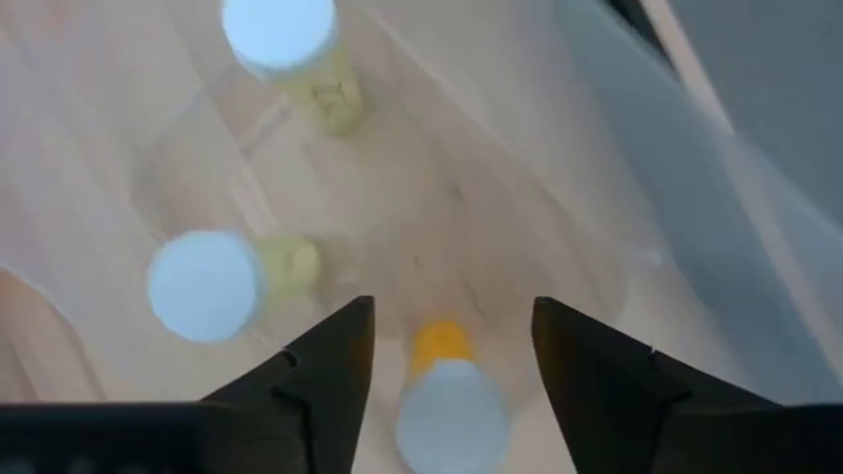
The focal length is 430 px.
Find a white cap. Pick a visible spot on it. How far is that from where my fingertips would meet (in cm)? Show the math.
Where the fingertips would meet: at (460, 313), depth: about 10.9 cm
White cap: at (206, 283), depth: about 11.1 cm
Forward = object depth - fingertip depth = 11.1 - 10.9 = 0.2 cm
Right of the fingertips: about -6.6 cm
Down from the fingertips: about -0.7 cm
Straight-line distance = sqrt(forward^2 + right^2 + down^2) = sqrt(0.2^2 + (-6.6)^2 + (-0.7)^2) = 6.6 cm
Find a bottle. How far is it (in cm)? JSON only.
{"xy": [282, 32], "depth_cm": 10.2}
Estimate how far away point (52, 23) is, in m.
0.172
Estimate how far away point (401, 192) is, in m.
0.167
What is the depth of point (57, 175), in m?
0.171
